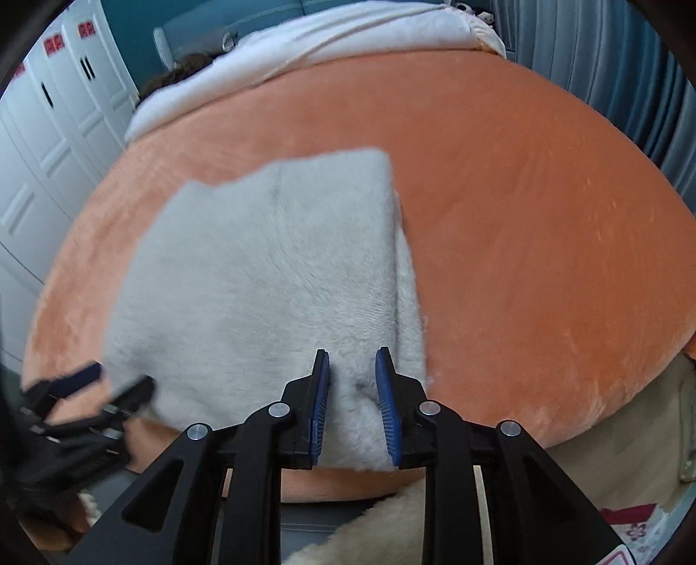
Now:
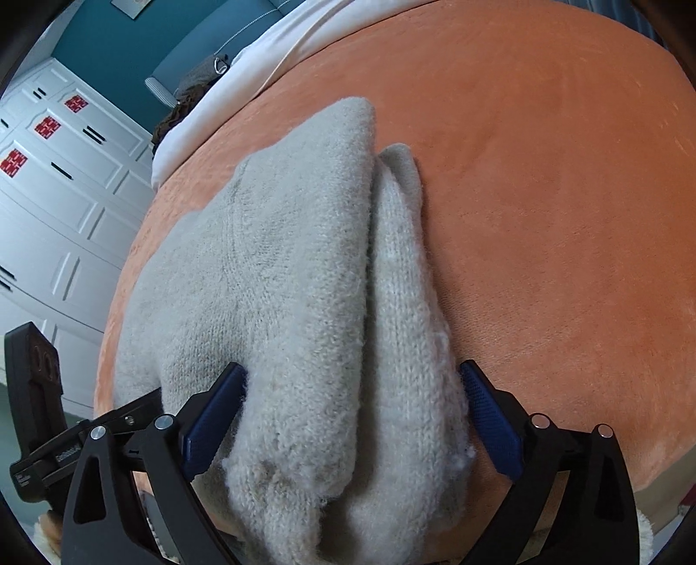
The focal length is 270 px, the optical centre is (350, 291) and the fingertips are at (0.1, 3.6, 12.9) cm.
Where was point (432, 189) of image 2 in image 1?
[408, 228]
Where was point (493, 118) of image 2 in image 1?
[461, 188]
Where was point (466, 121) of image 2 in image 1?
[441, 185]
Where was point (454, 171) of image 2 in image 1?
[425, 220]
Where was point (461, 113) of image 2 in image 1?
[439, 178]
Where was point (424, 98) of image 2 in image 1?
[414, 155]
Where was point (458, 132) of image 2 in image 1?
[433, 192]
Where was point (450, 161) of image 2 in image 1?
[423, 212]
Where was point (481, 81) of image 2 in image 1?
[460, 154]
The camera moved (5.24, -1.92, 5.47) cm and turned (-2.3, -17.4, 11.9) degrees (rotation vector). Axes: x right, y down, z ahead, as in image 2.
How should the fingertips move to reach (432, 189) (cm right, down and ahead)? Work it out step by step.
Same point in image 1: (408, 228)
Lens distortion: too large to triangulate
Depth by eye: about 13.9 cm
Right of the camera: about 4.6 cm
Down from the camera: about -5.8 cm
Offset = (right, down, depth) - fingertips = (4.6, -5.8, 13.9) - (0.1, 3.6, 12.9) = (4.5, -9.4, 1.0) cm
Would the fingertips close on that exact spot? no
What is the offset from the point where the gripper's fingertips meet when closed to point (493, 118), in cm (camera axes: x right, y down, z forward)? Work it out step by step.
Same point in image 1: (461, 188)
Lens distortion: too large to triangulate
Depth by eye: about 13.8 cm
Right of the camera: about 9.9 cm
Down from the camera: about -12.0 cm
Offset = (right, down, depth) - fingertips = (9.9, -12.0, 13.8) - (0.1, 3.6, 12.9) = (9.8, -15.6, 0.9) cm
Would the fingertips close on that exact spot? no
